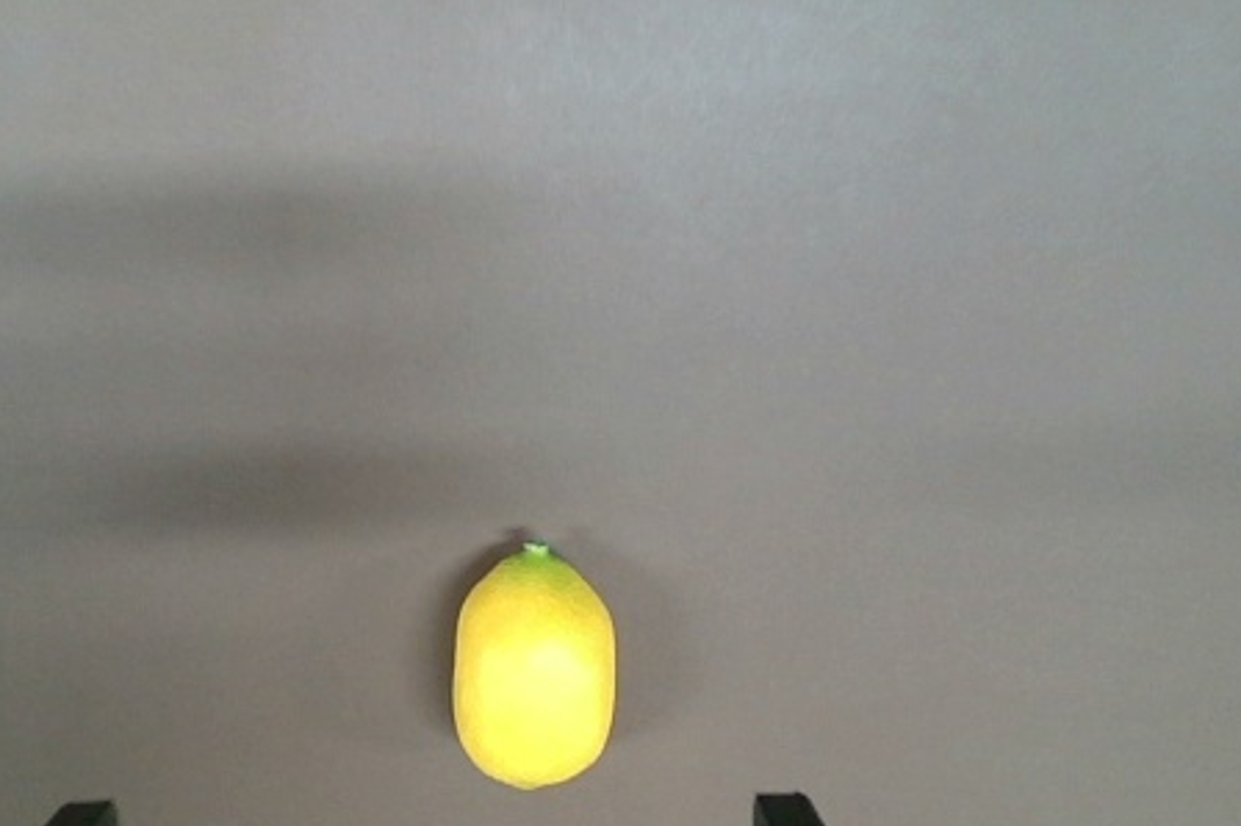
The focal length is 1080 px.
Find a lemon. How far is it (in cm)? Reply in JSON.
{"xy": [536, 669], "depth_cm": 36.8}
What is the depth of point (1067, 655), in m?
0.433
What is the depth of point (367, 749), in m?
0.439
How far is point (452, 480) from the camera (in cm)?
41.0
